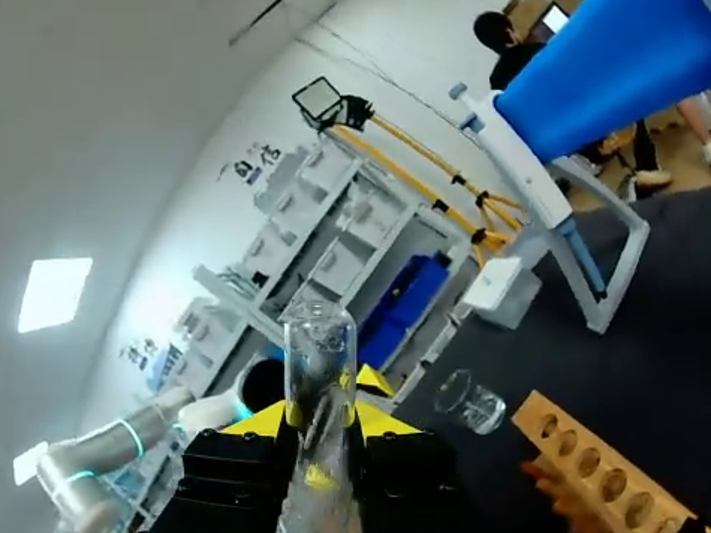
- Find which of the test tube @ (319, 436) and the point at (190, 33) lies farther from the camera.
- The point at (190, 33).
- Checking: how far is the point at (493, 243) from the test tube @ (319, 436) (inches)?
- 72.6 in.
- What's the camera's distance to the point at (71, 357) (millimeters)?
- 1946 mm.
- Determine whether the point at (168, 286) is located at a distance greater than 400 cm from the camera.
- No.
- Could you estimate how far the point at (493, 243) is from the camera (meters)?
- 1.734 m.
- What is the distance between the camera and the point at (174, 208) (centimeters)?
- 233.4 cm.
